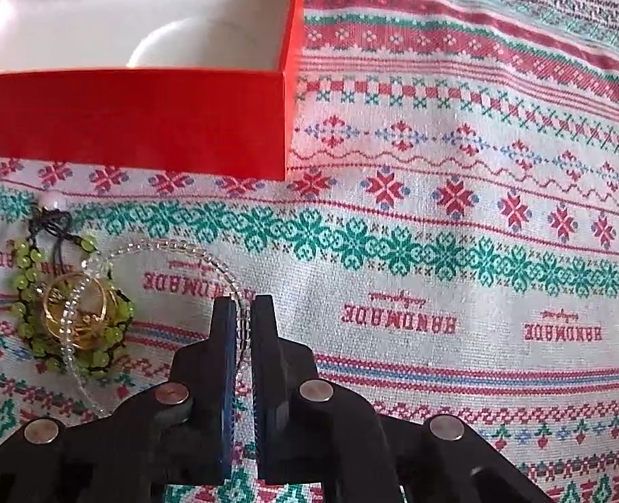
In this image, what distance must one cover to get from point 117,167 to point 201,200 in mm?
47

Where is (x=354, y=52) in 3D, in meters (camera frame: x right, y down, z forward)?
(0.025, -0.100, 0.197)

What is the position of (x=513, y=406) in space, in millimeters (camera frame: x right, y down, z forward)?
(75, 56, 132)

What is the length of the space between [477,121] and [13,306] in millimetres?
209

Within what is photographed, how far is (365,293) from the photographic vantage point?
0.472 feet

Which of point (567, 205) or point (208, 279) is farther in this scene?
point (567, 205)

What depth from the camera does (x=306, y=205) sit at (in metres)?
0.15

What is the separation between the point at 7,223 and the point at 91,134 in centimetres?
5.4

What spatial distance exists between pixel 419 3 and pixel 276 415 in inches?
8.87

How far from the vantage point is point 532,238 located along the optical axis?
0.16 metres

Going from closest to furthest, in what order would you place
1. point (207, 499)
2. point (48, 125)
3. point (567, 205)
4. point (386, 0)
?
1. point (207, 499)
2. point (48, 125)
3. point (567, 205)
4. point (386, 0)

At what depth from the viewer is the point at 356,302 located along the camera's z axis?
142 mm

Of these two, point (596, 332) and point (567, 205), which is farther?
point (567, 205)

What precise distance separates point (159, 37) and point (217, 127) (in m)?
0.06

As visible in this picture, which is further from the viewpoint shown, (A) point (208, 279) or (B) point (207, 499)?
(A) point (208, 279)

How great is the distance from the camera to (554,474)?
0.395 ft

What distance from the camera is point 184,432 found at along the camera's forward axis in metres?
0.07

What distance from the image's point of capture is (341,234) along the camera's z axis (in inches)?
5.90

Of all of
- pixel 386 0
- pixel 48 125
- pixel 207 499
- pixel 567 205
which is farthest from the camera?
pixel 386 0

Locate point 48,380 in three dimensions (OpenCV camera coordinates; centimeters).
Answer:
(-9.1, 5.0, 12.5)

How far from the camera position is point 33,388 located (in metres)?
0.12

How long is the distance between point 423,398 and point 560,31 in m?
0.24

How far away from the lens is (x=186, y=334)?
0.443 feet
